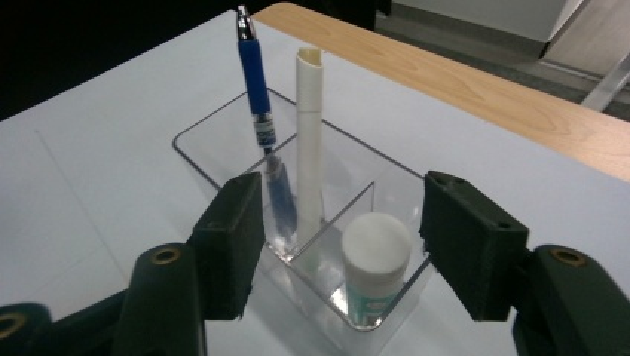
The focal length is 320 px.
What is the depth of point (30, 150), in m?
0.326
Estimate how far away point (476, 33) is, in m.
1.500
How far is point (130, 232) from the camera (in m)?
0.253
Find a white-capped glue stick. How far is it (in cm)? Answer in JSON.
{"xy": [373, 260], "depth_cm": 11.4}
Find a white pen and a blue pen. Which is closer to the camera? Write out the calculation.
White pen: at (308, 134), depth ~ 15.6 cm
Blue pen: at (256, 97), depth ~ 17.7 cm
Depths: 15.6 < 17.7
Answer: white pen
